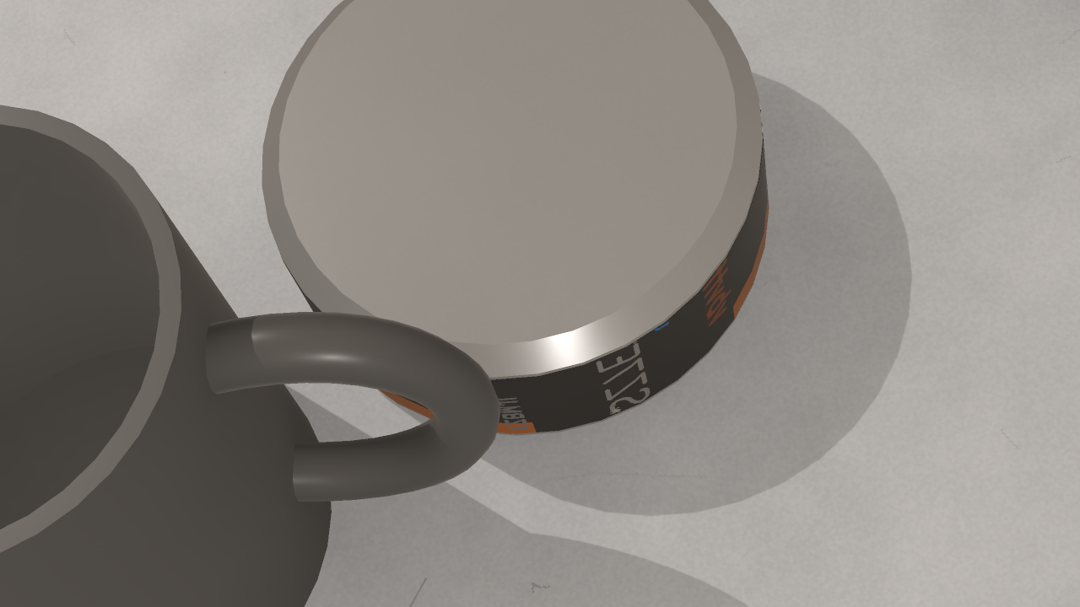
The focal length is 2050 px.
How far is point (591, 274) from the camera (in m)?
0.327
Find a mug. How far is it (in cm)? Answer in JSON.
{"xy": [191, 434], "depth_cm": 28.4}
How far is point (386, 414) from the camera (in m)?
0.361
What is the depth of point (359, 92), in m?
0.347
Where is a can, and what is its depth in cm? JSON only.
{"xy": [526, 189], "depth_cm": 33.5}
